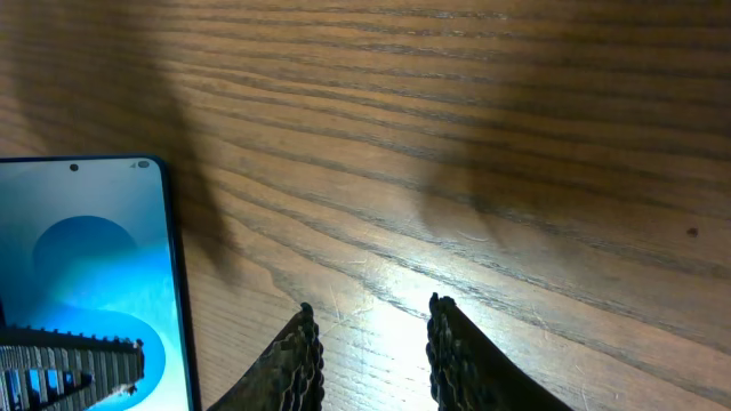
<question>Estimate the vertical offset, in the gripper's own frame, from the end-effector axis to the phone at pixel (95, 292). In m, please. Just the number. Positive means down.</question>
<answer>0.041</answer>
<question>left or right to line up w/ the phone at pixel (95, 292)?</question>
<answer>left</answer>
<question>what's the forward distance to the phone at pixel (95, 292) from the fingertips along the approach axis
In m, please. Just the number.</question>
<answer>0.069</answer>
